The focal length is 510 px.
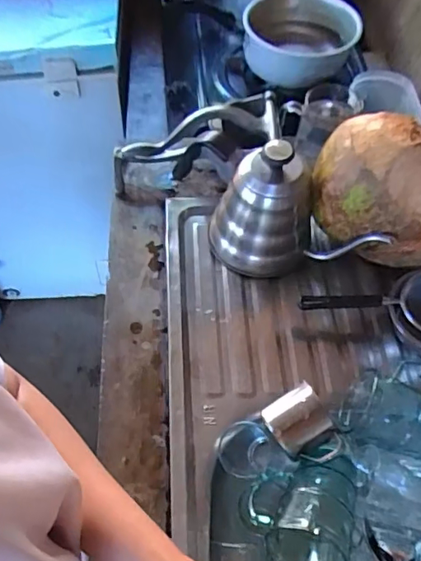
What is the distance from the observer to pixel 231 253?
0.711 meters

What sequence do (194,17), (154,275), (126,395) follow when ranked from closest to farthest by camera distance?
(126,395) < (154,275) < (194,17)

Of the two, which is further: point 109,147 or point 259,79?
point 109,147

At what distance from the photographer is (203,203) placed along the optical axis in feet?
2.585

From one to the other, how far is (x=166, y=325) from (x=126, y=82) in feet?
2.423

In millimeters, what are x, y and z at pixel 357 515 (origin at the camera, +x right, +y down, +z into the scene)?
(158, 253, 537)

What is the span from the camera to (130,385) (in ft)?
1.926

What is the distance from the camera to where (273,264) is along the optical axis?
70.0 cm

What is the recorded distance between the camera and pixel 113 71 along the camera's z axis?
116.2 centimetres

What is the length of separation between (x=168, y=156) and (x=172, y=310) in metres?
0.270

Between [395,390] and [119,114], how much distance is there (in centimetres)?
91.0

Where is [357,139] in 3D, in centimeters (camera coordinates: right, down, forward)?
(16.2, -15.4, 62.7)

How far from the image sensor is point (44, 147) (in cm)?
129.2

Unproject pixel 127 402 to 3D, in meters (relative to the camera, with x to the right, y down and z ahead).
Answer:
(-0.097, 0.143, 0.574)

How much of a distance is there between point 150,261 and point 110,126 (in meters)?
0.631

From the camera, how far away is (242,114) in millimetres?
766

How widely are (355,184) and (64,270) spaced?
1.190 metres

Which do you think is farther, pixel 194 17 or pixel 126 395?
pixel 194 17

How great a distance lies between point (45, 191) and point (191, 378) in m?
0.980

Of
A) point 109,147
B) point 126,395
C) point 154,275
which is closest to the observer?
point 126,395

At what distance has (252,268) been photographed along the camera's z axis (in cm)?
70.3

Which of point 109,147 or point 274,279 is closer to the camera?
point 274,279

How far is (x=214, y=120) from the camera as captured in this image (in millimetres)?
766
